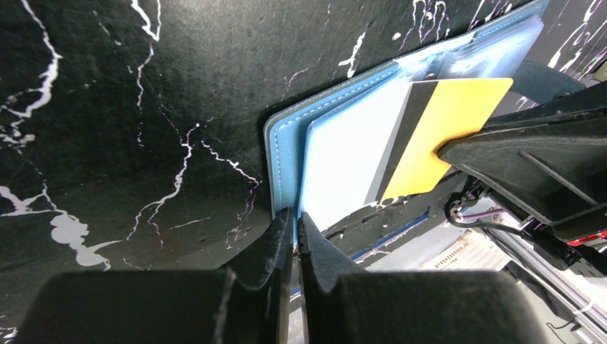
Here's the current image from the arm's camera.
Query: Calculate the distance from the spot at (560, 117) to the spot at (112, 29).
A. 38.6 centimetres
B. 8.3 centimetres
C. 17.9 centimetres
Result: C
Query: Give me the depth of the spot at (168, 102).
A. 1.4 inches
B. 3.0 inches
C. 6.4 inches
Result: B
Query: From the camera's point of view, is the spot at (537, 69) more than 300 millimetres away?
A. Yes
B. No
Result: B
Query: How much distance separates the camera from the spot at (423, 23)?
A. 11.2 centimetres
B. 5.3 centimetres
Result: A
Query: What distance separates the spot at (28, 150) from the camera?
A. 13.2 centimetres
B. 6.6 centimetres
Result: B
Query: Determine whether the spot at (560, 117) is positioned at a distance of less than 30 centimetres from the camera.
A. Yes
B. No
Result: A
